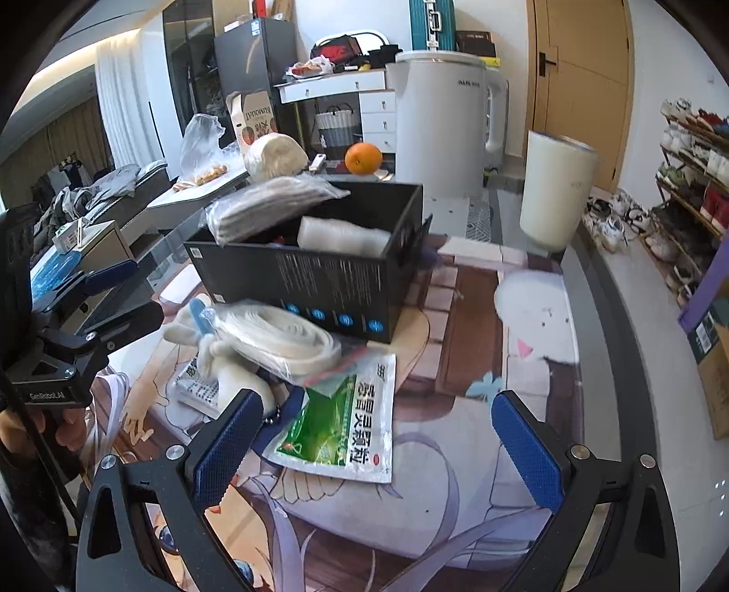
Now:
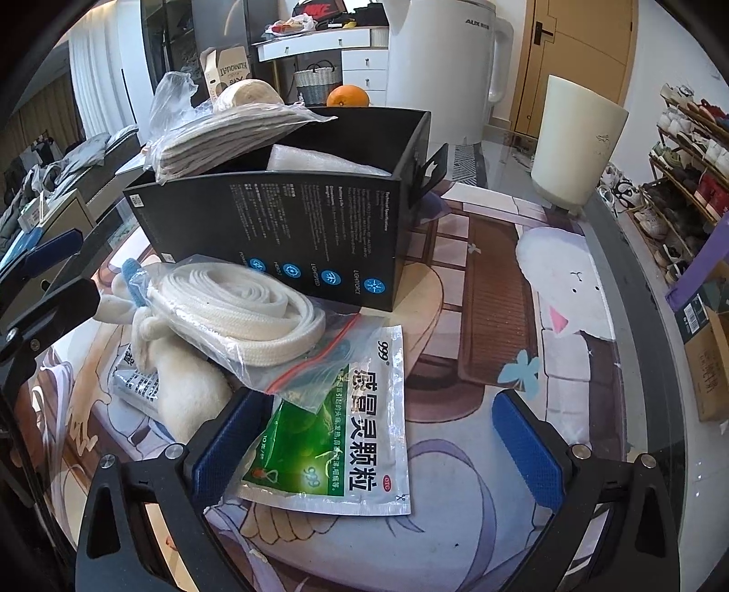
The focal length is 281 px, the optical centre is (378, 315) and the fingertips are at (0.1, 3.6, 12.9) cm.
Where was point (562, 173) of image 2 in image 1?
[543, 220]
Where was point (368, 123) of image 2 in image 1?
[373, 196]
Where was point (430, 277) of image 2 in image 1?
[420, 318]
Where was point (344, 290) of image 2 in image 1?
[355, 329]
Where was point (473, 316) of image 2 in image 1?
[451, 347]
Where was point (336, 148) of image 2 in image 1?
[350, 215]
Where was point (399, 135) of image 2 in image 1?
[397, 206]
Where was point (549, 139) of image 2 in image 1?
[531, 189]
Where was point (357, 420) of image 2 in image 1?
[359, 415]
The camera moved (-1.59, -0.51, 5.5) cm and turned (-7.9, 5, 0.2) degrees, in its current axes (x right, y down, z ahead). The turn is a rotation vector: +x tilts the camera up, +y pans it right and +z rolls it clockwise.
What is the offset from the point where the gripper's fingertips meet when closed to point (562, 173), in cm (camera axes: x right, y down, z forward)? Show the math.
Match in image 1: (543, 220)
Lens distortion: too large to triangulate
Estimated depth: about 19.7 cm
Right of the camera: about 17.4 cm
Down from the camera: about -13.4 cm
From the fingertips = (right, down, depth) - fingertips = (17.4, -13.4, 19.7) - (0.1, 3.6, 12.9) = (17.3, -17.0, 6.8) cm
Between the fingers? no
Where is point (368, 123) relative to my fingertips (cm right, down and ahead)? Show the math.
Match in image 1: (373, 196)
Lens distortion: too large to triangulate
Estimated depth: about 16.3 cm
Right of the camera: about -0.7 cm
Down from the camera: about -13.5 cm
From the fingertips = (right, down, depth) - fingertips = (-0.7, -13.5, 16.3) - (0.1, 3.6, 12.9) = (-0.8, -17.1, 3.4) cm
Between the fingers? no
